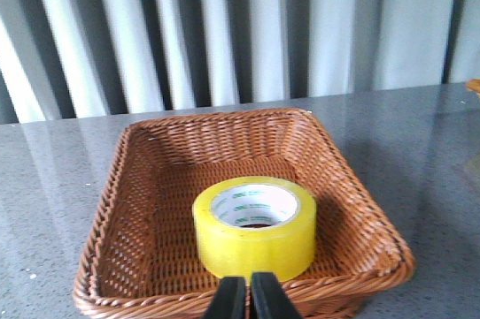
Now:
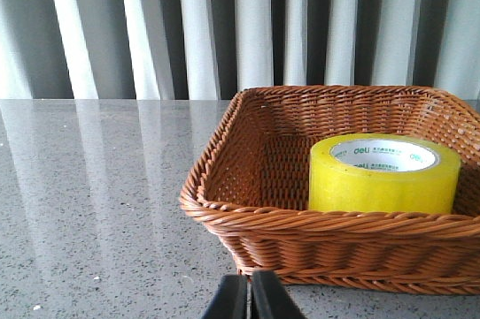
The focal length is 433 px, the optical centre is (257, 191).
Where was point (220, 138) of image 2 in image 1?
[108, 203]
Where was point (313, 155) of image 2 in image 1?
[195, 213]
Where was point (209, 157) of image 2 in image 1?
[98, 234]
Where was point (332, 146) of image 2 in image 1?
[212, 198]
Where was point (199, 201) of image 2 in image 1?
[92, 297]
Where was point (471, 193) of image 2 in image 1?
[329, 222]
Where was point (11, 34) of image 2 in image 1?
out of view
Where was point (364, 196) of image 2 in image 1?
[240, 254]
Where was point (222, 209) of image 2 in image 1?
[114, 305]
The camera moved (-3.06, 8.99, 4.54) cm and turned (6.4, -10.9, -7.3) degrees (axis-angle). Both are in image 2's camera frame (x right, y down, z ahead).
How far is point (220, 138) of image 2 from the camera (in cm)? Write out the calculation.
Same point in image 1: (108, 203)
Lens distortion: small
Corrected for the turn = (108, 203) rotated by (-6.4, 10.9, 7.3) degrees = (191, 237)
Disparity in y = 237 - 138 = 99 px
Pixels from centre = 237 - 191 = 46 px
Depth = (focal length * move down - pixels from centre * move ahead) / disparity = (433 * 8.99 - 46 * 4.54) / 99 = (3892.67 - 208.84) / 99 = 3683.83 / 99 = 37.2 cm
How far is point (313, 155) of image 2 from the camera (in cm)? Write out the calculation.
Same point in image 1: (195, 213)
Lens distortion: small
Corrected for the turn = (195, 213) rotated by (-6.4, 10.9, 7.3) degrees = (272, 259)
Disparity in y = 259 - 155 = 104 px
Pixels from centre = 259 - 191 = 68 px
Depth = (focal length * move down - pixels from centre * move ahead) / disparity = (433 * 8.99 - 68 * 4.54) / 104 = (3892.67 - 308.72) / 104 = 3583.95 / 104 = 34.5 cm
